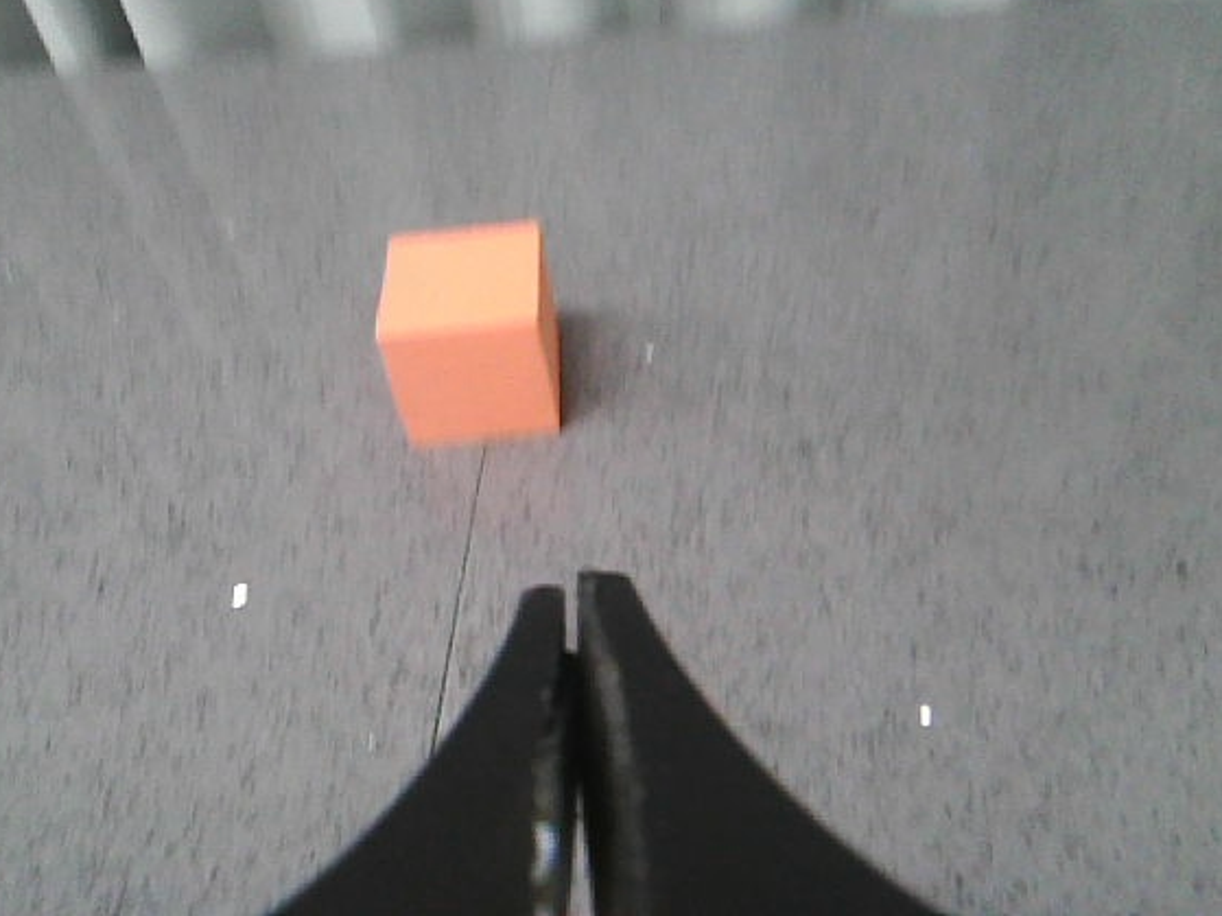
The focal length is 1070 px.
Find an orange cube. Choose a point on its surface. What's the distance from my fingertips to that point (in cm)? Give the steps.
Where the fingertips would meet: pixel (586, 661), depth: about 11.7 cm
Orange cube: pixel (466, 315), depth: about 39.2 cm
Forward = object depth - fingertip depth = 39.2 - 11.7 = 27.5 cm
Right of the fingertips: about -3.7 cm
Down from the fingertips: about -5.0 cm
Distance = sqrt(forward^2 + right^2 + down^2) = sqrt(27.5^2 + (-3.7)^2 + (-5.0)^2) = 28.2 cm
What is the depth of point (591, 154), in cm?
56.8
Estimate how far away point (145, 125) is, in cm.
64.9
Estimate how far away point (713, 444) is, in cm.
41.3
